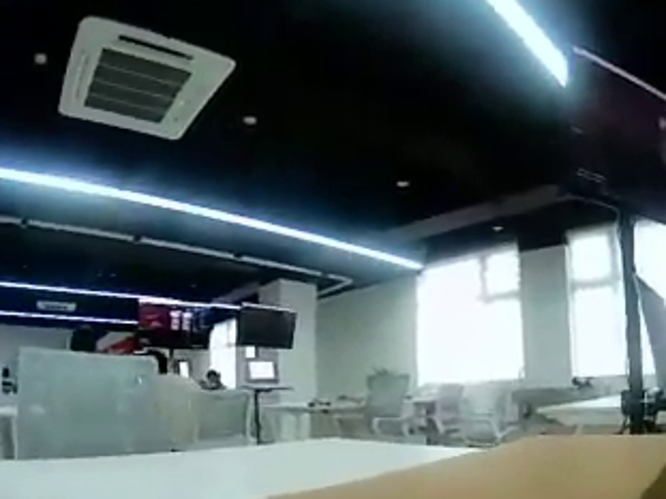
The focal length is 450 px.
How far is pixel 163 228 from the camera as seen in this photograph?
488.5cm

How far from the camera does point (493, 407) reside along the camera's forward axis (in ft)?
13.595

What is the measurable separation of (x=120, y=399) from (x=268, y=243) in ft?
14.254

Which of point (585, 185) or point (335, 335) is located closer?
point (585, 185)

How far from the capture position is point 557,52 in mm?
2012

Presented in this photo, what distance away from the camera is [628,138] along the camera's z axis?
0.829 m

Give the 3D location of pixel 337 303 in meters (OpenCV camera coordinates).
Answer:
(0.065, 0.780, 6.662)

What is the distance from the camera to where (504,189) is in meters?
4.182

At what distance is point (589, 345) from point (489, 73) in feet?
10.100

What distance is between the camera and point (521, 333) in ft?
15.147

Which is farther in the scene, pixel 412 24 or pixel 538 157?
pixel 538 157

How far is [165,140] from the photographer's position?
317.4cm

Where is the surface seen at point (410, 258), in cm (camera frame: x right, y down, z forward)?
(98.0, 11.1, 569.8)

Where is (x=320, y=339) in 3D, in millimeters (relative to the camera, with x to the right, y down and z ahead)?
(-204, 1308, 6652)

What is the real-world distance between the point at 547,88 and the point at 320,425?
3379mm

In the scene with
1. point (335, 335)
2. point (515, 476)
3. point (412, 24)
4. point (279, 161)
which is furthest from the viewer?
point (335, 335)

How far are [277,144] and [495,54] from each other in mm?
1700

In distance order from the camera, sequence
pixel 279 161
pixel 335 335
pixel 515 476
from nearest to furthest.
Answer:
pixel 515 476
pixel 279 161
pixel 335 335

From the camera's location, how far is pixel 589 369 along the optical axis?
3.944 m

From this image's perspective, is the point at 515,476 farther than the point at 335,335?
No

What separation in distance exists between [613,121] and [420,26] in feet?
5.778

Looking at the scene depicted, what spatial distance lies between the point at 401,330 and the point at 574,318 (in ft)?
7.361

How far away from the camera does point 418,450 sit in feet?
3.028
